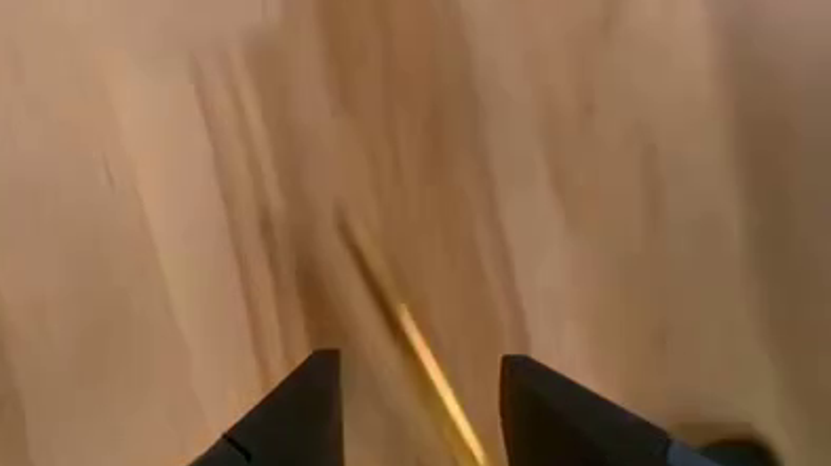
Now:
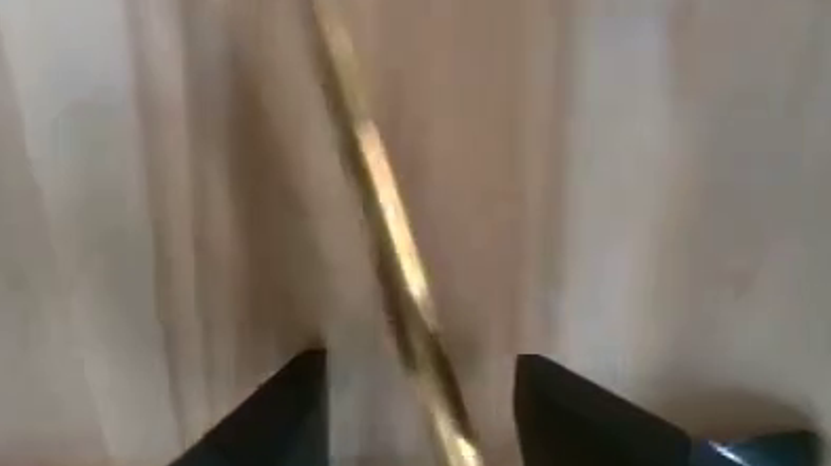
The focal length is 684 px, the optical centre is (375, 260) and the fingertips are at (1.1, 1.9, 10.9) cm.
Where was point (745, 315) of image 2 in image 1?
[669, 357]
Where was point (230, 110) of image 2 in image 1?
[301, 285]
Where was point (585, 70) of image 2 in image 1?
[511, 224]
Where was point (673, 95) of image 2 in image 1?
[571, 227]
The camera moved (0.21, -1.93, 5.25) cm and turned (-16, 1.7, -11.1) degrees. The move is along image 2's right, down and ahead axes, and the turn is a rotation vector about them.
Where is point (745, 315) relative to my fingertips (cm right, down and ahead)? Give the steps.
In image 1: (669, 357)
Lens distortion: small
Without the rotation = (669, 357) rotated by (16, -1.7, 11.1) degrees = (637, 218)
Parallax in x = 637 - 745 = -108 px
Pixels from centre = 637 - 375 = 262 px
Depth = (focal length · move right - pixels from centre · move ahead) / parallax = (684 · 0.21 - 262 · 5.25) / (-108) = (143.64 - 1375.5) / (-108) = -1231.86 / (-108) = 11.4 cm
Right of the camera = (x - centre x) · depth / focal length = (745 - 375) · 11.4 / 684 = 6.2 cm
Down from the camera = (y - centre y) · depth / focal length = (315 - 260) · 11.4 / 684 = 0.9 cm
From the fingertips = (right, down, depth) - fingertips = (6.2, 0.9, 11.4) - (1.1, 1.9, 10.9) = (5.1, -1.0, 0.5) cm
Would the fingertips close on that exact spot? no
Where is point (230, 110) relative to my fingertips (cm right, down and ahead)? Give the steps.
In image 1: (301, 285)
Lens distortion: small
Without the rotation = (301, 285) rotated by (16, -1.7, 11.1) degrees = (293, 74)
Parallax in x = 293 - 230 = 63 px
Pixels from centre = 293 - 375 = -82 px
Depth = (focal length · move right - pixels from centre · move ahead) / parallax = (684 · 0.21 - (-82) · 5.25) / 63 = (143.64 - (-430.5)) / 63 = 574.14 / 63 = 9.1 cm
Right of the camera = (x - centre x) · depth / focal length = (230 - 375) · 9.1 / 684 = -1.9 cm
Down from the camera = (y - centre y) · depth / focal length = (110 - 260) · 9.1 / 684 = -2.0 cm
From the fingertips = (right, down, depth) - fingertips = (-1.9, -2.0, 9.1) - (1.1, 1.9, 10.9) = (-3.0, -3.9, -1.8) cm
Would the fingertips close on that exact spot? no
